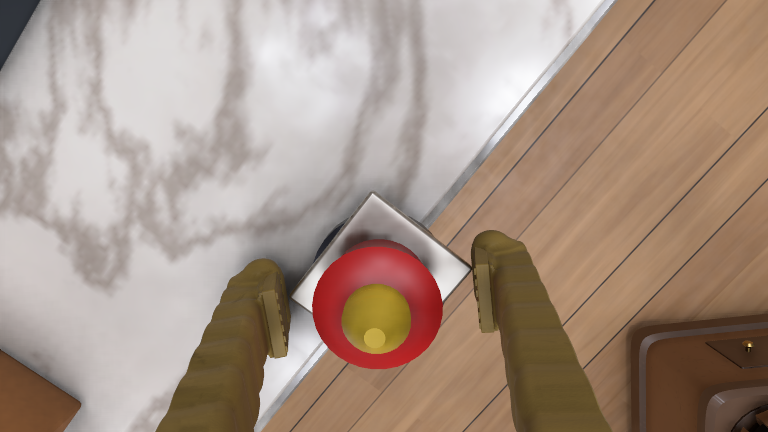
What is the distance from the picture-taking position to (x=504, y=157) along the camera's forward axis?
1.120m

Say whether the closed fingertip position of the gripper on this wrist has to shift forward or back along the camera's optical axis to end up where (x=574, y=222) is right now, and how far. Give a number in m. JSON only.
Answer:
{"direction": "forward", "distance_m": 0.918}

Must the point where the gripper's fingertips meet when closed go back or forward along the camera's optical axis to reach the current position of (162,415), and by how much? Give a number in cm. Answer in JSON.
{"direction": "forward", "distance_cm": 2.3}

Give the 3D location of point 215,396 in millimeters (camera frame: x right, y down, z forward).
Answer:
(-46, 49, 120)

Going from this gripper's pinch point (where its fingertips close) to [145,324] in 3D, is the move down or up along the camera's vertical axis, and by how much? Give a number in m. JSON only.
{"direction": "down", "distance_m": 0.024}

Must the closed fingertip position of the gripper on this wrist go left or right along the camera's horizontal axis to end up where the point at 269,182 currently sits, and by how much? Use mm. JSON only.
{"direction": "left", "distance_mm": 56}

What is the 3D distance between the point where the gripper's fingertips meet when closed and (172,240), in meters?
0.111

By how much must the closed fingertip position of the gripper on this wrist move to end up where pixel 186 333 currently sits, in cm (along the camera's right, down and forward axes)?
(-10.6, 2.9, 1.2)

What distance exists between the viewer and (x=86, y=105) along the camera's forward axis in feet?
0.722

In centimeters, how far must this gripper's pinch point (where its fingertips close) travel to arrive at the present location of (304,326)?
4.9

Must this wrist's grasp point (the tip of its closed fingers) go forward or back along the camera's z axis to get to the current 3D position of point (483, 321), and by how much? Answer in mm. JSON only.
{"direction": "back", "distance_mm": 35}

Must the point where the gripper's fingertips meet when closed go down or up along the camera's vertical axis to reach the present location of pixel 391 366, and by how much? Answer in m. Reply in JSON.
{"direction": "down", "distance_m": 0.030}

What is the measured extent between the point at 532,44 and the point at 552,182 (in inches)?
38.87

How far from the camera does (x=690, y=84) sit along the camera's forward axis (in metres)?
1.075

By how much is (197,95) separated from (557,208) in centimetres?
107.1

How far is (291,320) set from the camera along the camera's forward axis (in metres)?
0.241

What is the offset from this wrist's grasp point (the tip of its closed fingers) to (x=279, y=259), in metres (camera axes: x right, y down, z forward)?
(-0.053, -0.012, 0.003)

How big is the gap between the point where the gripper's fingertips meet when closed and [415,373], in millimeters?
1095

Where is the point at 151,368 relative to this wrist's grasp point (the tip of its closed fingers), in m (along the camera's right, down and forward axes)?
(-0.128, 0.050, 0.017)

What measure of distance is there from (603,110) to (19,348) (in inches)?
46.24
